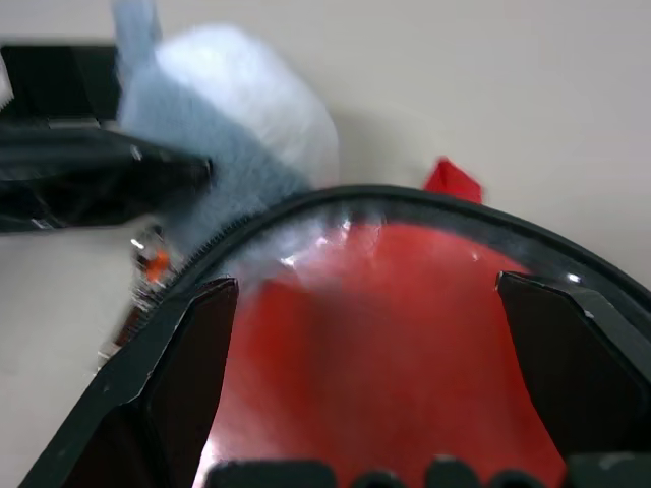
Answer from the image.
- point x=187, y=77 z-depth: 119 mm
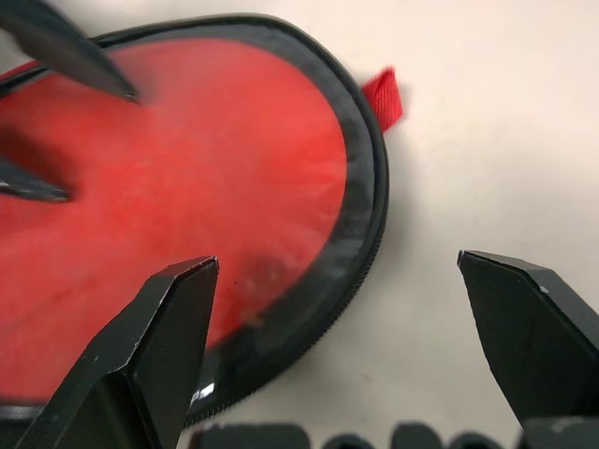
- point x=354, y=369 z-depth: 124 mm
